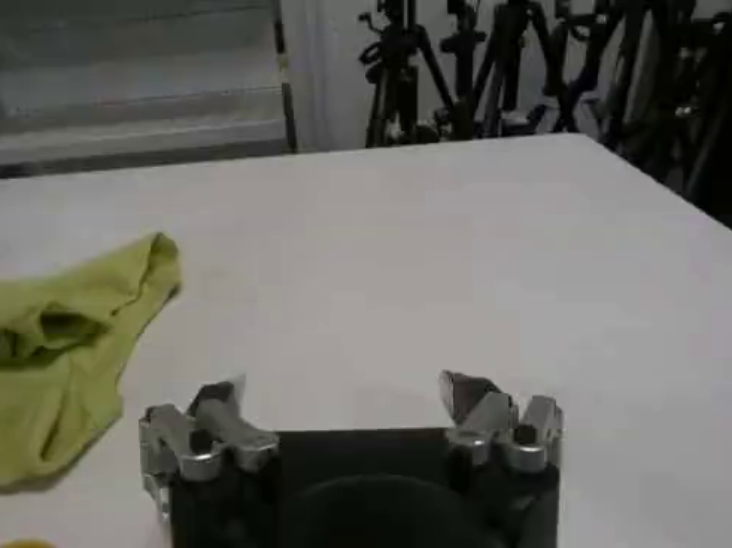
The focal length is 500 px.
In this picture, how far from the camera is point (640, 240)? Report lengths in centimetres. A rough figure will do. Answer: The camera is 41 centimetres from point (640, 240).
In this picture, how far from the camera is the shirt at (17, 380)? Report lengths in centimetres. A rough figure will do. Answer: The camera is 28 centimetres from the shirt at (17, 380).
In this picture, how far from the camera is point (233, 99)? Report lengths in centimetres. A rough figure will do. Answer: The camera is 130 centimetres from point (233, 99).
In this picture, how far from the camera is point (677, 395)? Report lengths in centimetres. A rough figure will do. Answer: The camera is 26 centimetres from point (677, 395).
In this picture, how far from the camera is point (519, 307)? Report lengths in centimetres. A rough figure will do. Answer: The camera is 34 centimetres from point (519, 307).
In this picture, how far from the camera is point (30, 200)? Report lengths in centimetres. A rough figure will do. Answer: The camera is 58 centimetres from point (30, 200).
